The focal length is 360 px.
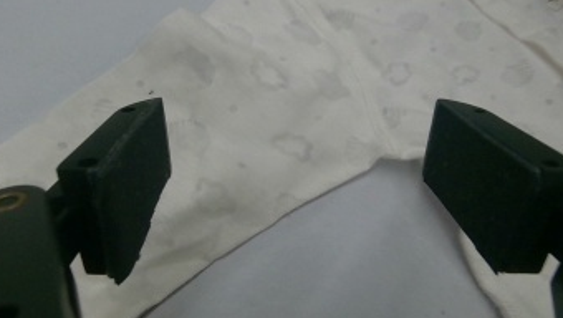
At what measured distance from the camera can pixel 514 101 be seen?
193 mm

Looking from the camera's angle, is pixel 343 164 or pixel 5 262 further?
pixel 343 164

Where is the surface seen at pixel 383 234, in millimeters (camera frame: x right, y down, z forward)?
(44, 32, 155)

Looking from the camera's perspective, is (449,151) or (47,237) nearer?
(47,237)

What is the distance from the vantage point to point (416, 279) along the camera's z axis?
14.9 centimetres

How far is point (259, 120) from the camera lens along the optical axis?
0.546 ft

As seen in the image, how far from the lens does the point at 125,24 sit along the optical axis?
177 millimetres

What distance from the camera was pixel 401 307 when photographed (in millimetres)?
144

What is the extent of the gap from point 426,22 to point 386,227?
0.126 m

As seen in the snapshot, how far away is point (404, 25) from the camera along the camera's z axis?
0.667ft

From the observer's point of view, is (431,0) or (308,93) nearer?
(308,93)

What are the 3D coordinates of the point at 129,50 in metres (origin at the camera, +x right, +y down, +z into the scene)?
(-0.073, -0.052, 0.171)

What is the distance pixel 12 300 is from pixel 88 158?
32mm

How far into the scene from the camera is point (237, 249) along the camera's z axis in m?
0.142

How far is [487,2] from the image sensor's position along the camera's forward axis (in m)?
0.222

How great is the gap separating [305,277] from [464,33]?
0.550 ft

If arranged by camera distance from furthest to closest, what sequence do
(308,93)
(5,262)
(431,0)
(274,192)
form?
(431,0)
(308,93)
(274,192)
(5,262)

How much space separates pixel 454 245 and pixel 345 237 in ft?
0.162

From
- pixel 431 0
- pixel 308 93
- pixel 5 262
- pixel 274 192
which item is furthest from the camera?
pixel 431 0

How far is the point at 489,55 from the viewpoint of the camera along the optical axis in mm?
205

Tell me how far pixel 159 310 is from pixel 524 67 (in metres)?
0.224

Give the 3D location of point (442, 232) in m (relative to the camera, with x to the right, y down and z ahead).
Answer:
(0.071, 0.032, 0.159)

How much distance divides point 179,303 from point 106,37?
0.422ft
